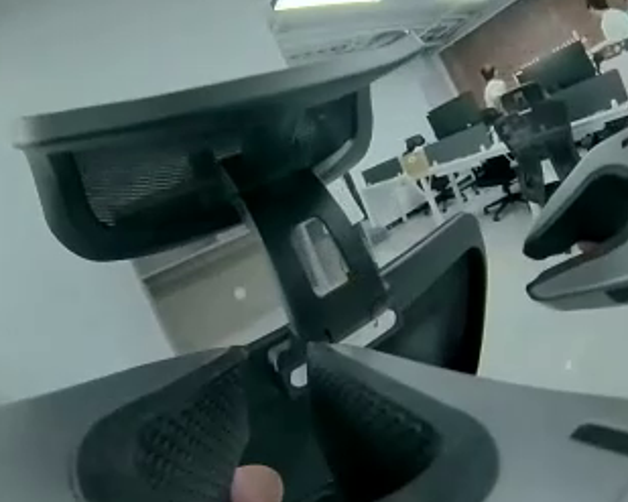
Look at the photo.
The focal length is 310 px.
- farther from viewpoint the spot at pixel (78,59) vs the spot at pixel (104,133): the spot at pixel (78,59)
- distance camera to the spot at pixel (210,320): 44.4 inches
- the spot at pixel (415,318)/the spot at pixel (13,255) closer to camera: the spot at pixel (415,318)
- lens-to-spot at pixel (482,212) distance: 131.0 inches
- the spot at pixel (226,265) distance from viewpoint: 45.2 inches
